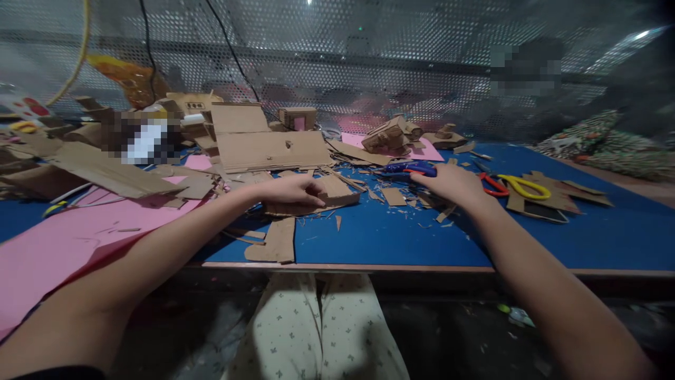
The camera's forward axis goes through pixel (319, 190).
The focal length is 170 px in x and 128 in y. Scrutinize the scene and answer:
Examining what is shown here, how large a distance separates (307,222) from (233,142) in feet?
0.925

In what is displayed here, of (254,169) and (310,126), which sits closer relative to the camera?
(254,169)

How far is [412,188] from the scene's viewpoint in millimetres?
384

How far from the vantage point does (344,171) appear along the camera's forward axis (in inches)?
16.74

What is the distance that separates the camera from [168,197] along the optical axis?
0.972ft

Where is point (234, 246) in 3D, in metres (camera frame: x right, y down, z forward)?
(-0.120, 0.106, 0.238)

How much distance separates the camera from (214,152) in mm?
416

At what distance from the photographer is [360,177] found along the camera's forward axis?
1.350ft

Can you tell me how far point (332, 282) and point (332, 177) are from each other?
44.0 centimetres

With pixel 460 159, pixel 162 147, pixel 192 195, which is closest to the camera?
pixel 192 195

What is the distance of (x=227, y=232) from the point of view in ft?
0.841

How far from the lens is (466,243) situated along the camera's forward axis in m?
0.269

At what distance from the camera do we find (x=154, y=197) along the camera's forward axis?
296 millimetres

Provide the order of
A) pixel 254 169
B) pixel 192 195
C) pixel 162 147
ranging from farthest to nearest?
pixel 162 147 → pixel 254 169 → pixel 192 195

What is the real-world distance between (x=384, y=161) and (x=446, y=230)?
267 mm

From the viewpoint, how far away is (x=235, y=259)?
22.6 cm

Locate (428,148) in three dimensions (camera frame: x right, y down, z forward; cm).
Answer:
(36.0, -18.2, 55.2)

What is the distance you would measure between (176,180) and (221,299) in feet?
3.037

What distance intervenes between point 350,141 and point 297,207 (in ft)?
1.344

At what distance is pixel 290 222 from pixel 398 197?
228 mm

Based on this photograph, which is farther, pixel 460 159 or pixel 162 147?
pixel 460 159

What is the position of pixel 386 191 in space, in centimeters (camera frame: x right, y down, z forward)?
(14.6, 0.5, 35.9)
